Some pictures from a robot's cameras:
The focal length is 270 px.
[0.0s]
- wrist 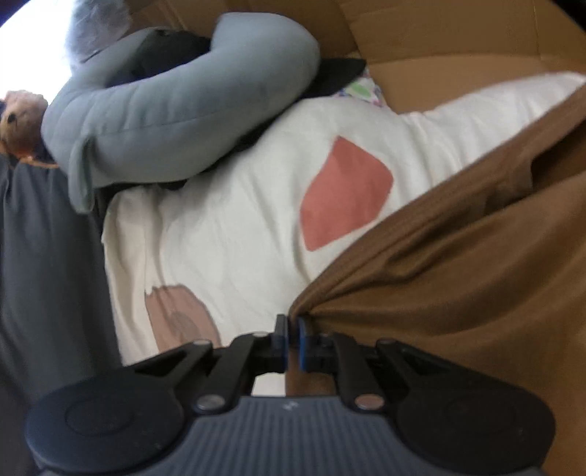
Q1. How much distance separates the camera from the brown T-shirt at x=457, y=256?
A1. Around 13.4 cm.

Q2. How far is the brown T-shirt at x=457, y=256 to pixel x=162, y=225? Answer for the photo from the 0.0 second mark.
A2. Around 22.0 cm.

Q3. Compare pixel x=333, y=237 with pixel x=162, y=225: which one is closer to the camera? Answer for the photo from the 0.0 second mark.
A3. Pixel x=333, y=237.

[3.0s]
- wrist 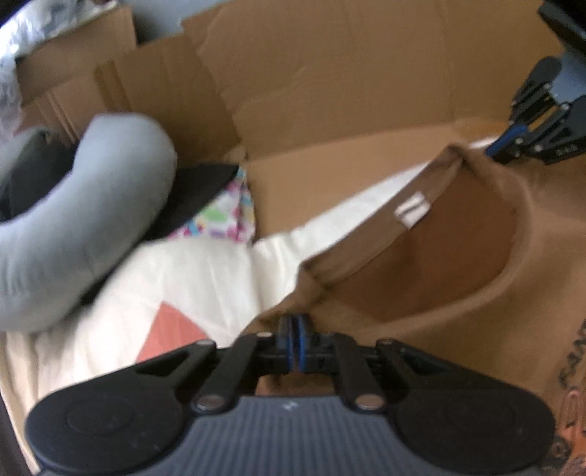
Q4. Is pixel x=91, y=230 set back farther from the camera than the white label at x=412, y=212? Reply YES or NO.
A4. NO.

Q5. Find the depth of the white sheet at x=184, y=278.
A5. Around 16.0 cm.

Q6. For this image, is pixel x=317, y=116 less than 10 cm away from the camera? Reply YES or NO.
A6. NO.

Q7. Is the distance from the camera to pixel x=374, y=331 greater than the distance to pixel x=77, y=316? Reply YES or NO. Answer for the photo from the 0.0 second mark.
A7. NO.

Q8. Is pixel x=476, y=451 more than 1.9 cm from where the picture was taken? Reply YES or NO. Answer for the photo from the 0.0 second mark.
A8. YES.

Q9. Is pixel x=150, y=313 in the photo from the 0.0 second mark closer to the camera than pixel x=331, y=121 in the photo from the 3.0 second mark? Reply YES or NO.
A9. YES.

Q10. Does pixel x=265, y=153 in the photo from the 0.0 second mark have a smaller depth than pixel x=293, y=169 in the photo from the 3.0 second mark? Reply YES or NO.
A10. YES.

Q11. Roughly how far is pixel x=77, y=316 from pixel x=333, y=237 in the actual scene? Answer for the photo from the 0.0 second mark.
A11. Around 21.3 cm.

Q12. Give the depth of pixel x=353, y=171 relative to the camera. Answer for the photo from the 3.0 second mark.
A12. Around 27.8 cm.

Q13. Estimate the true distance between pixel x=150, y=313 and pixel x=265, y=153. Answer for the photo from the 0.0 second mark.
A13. Around 15.2 cm.

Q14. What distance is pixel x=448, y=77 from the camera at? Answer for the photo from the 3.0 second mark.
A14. Around 24.4 cm.

